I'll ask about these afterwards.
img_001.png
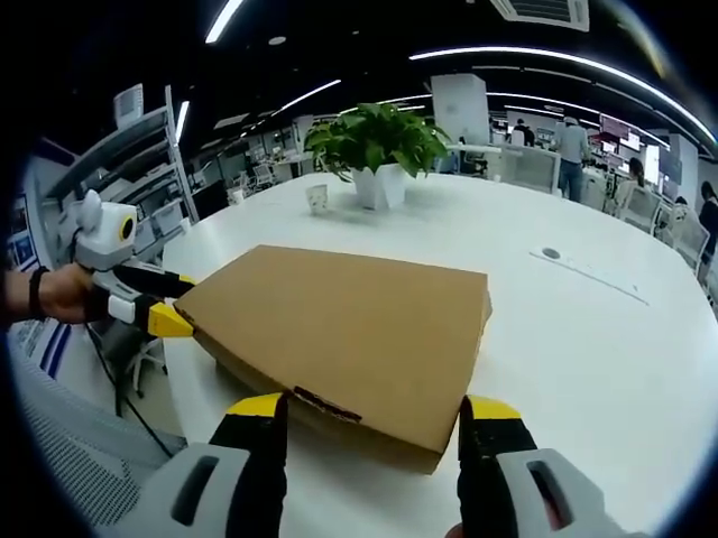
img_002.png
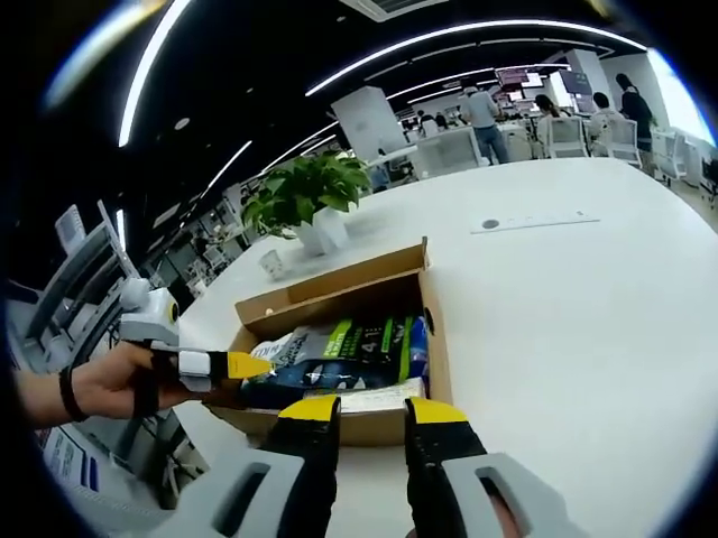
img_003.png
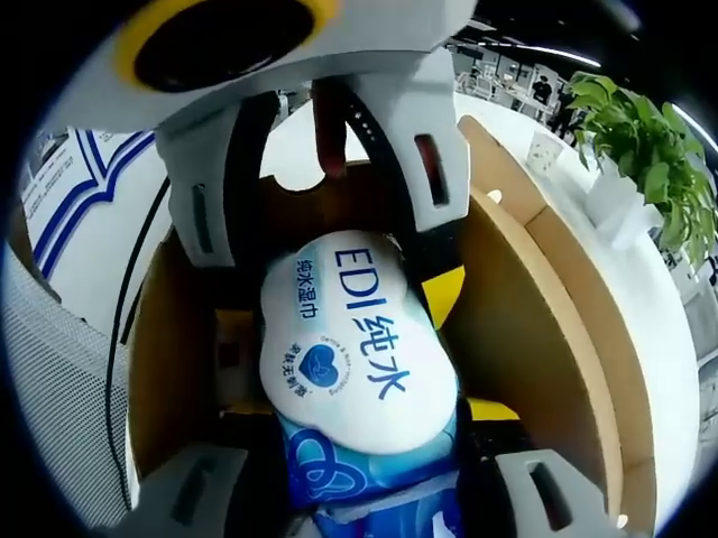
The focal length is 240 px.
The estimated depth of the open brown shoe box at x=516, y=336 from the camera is 8.5 centimeters.
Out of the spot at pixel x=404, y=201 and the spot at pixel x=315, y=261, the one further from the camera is the spot at pixel x=315, y=261.
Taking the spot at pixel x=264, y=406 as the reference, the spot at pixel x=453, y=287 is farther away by 2.3 centimeters.
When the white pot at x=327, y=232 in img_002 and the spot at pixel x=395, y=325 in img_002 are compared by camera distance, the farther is the white pot at x=327, y=232 in img_002.
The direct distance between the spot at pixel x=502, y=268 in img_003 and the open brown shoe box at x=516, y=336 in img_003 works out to 3.0 centimeters.
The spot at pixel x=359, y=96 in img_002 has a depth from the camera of 409.5 centimeters.
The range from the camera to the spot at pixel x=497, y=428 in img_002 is 16.4 centimeters.
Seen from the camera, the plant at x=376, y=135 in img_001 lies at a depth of 48.4 centimeters.
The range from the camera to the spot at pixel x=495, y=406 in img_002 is 18.2 centimeters.
